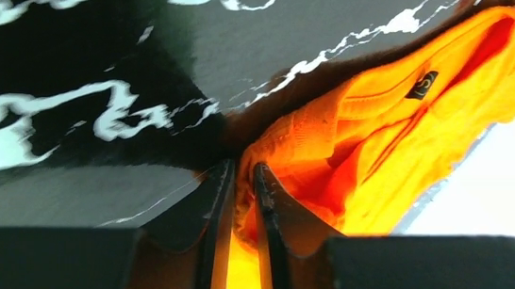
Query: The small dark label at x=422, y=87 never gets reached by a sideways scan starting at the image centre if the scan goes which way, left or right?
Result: Left.
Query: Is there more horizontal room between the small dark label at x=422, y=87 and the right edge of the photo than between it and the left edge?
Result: No.
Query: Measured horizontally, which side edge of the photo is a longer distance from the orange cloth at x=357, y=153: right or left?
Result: Left.
